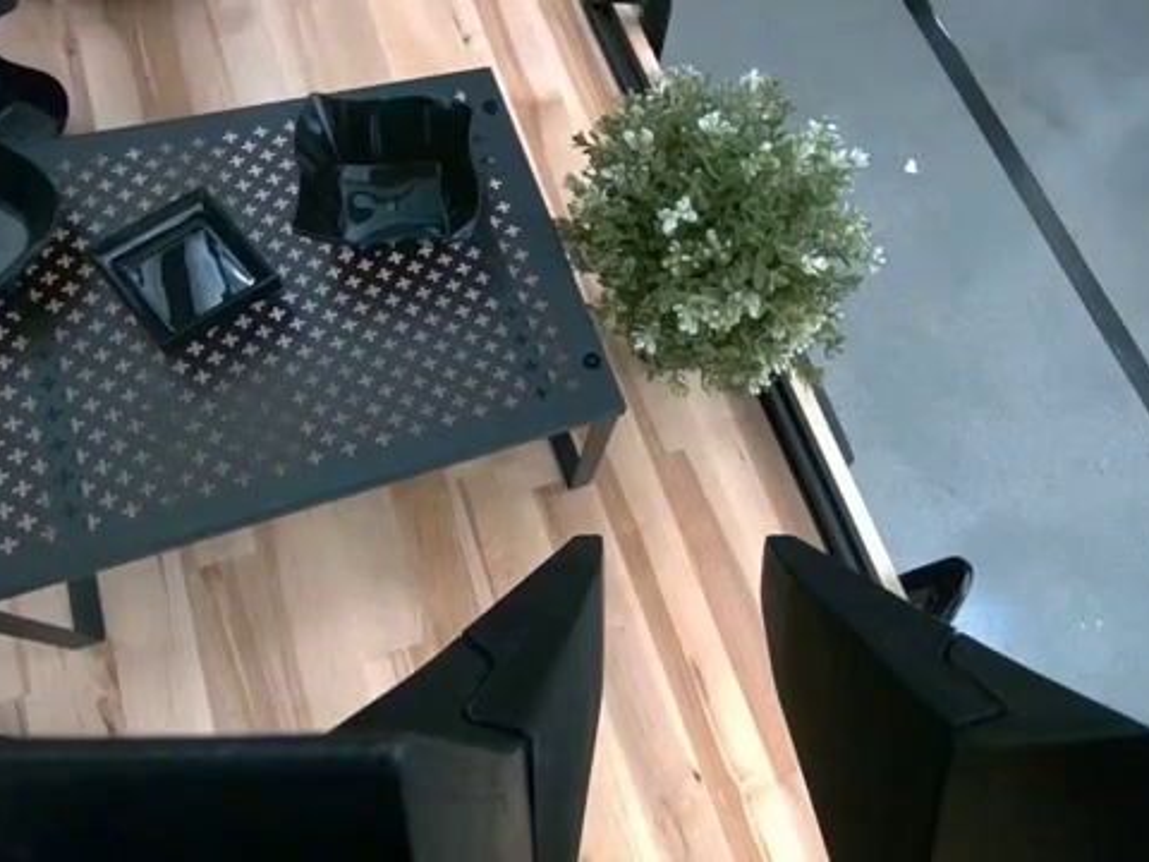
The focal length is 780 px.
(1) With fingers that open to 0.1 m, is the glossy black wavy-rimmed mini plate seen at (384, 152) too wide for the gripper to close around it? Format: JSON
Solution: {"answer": false}
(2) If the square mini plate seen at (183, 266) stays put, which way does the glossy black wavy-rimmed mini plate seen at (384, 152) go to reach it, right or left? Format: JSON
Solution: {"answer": "left"}
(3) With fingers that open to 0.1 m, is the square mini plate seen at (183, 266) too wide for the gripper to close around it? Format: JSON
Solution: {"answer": false}
